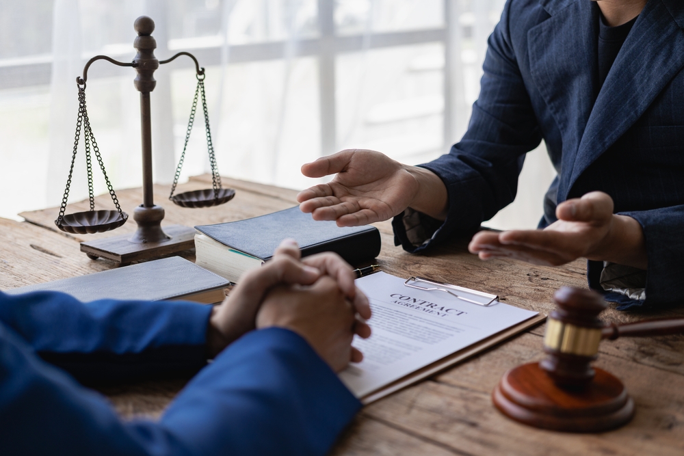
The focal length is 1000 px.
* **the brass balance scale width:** 0.8 feet
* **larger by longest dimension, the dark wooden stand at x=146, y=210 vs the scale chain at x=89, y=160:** The dark wooden stand
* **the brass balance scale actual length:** 1.2 feet
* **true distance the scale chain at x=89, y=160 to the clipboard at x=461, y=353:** 2.3 feet
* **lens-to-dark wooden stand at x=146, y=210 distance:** 5.0 feet
